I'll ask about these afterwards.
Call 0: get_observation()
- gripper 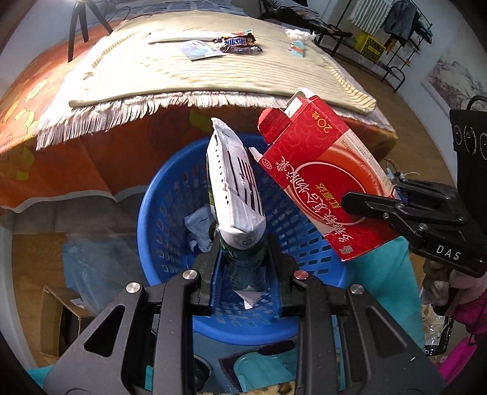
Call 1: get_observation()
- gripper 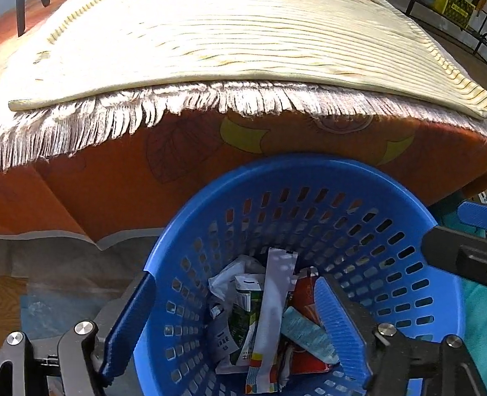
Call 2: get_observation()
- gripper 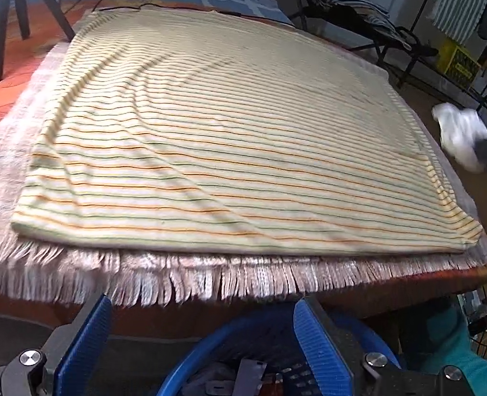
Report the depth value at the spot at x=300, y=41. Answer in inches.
approximately 20.7 inches

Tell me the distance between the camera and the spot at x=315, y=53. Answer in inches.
approximately 19.9 inches

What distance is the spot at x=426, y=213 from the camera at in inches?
approximately 12.3 inches

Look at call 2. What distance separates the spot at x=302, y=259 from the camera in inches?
approximately 8.5 inches

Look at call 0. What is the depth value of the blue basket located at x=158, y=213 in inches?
approximately 7.7 inches

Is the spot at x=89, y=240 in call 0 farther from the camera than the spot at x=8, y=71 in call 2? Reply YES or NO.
YES

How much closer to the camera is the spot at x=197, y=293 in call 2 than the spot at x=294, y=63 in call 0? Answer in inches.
4.5 inches

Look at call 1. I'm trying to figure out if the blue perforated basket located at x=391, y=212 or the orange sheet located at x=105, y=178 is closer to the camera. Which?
the orange sheet

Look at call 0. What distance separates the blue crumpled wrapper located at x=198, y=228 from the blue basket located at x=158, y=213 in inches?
approximately 6.3 inches

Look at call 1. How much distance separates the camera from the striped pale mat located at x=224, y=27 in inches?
approximately 7.2 inches

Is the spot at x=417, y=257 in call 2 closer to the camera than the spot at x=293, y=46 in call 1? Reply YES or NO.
NO

